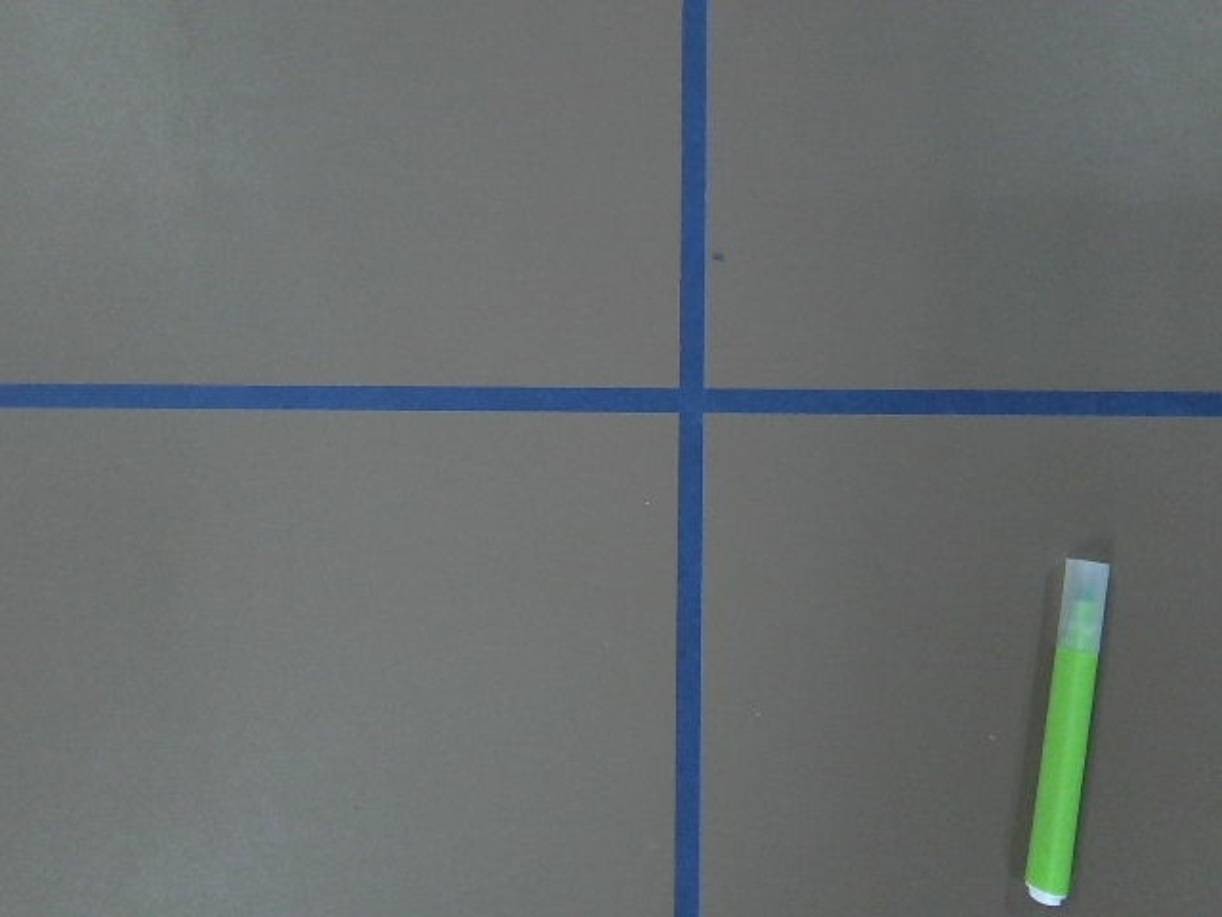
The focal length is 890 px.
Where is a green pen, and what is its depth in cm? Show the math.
Pixel: (1062, 738)
Endpoints: (1044, 729), (1089, 735)
Apparent size = sqrt((1089 - 1044)^2 + (735 - 729)^2) = 45 px
Real size: about 1.7 cm
Depth = focal length * real size / apparent size = 890 * 1.7 / 45 = 33.6 cm
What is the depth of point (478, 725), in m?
0.366
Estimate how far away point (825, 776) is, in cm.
36.1
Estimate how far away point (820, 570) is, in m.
0.362
